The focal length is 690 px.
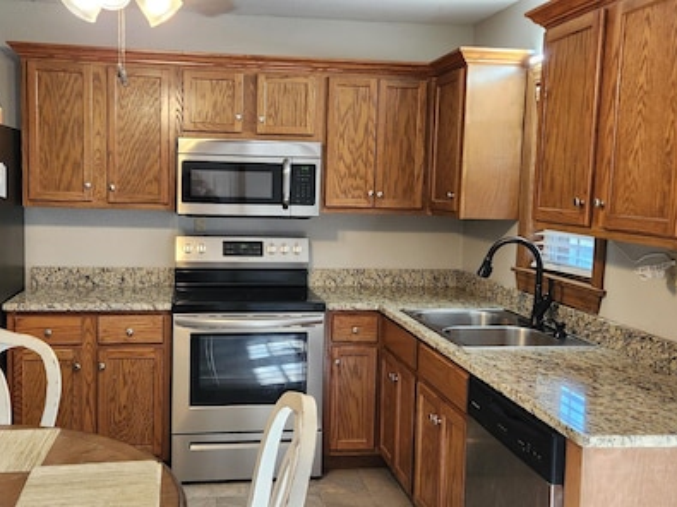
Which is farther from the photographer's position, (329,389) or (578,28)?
(329,389)

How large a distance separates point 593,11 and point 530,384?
119cm

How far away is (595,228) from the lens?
2.25 meters

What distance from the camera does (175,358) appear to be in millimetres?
3237

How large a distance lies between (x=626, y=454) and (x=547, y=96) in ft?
4.32

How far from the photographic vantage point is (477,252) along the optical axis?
3887 millimetres

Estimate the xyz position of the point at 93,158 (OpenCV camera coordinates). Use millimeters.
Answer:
(-1224, -475, 3376)

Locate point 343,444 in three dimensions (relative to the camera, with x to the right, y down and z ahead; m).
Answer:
(0.02, 0.96, 3.48)

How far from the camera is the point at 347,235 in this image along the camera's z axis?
4.01m

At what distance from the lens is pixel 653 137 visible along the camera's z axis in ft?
6.49

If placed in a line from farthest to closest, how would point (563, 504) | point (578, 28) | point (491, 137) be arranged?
1. point (491, 137)
2. point (578, 28)
3. point (563, 504)

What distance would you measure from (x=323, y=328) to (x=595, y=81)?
1.71m

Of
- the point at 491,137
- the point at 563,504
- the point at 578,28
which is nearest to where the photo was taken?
the point at 563,504

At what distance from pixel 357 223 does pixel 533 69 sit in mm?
1289

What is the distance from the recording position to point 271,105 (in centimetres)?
352

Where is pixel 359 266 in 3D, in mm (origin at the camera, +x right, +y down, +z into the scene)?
(116, 75, 4047)

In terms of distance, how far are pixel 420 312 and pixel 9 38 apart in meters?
2.54

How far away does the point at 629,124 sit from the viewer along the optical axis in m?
2.08

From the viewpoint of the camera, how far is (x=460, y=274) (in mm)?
4094

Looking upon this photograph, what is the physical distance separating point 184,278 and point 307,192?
0.83 metres

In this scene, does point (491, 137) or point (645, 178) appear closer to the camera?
point (645, 178)

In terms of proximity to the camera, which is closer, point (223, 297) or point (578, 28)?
point (578, 28)

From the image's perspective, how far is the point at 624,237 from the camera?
2.11 metres
